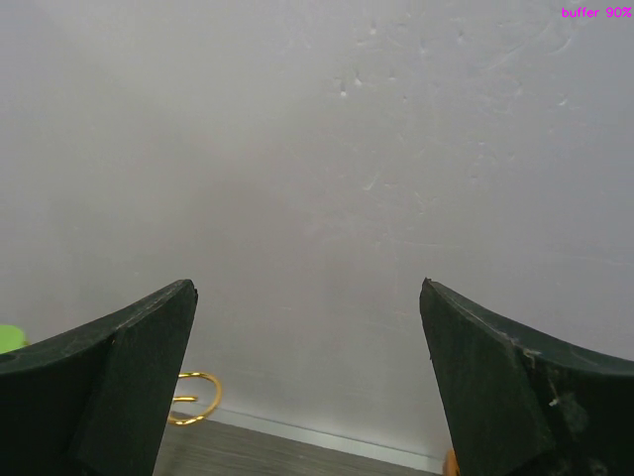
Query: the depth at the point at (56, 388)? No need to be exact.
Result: Roughly 7cm.
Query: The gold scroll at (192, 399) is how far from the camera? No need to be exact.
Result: Roughly 59cm.
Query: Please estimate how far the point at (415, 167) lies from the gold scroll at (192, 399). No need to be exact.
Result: Roughly 48cm.
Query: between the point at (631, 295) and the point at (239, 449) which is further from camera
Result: The point at (239, 449).
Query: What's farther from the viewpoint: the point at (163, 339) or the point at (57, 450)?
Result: The point at (163, 339).
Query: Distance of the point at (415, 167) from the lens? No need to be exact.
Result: Roughly 32cm.
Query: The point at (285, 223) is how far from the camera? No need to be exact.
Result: Roughly 39cm.
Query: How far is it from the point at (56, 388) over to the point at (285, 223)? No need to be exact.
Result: Roughly 32cm.
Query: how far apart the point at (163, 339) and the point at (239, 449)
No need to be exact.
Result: Roughly 48cm.
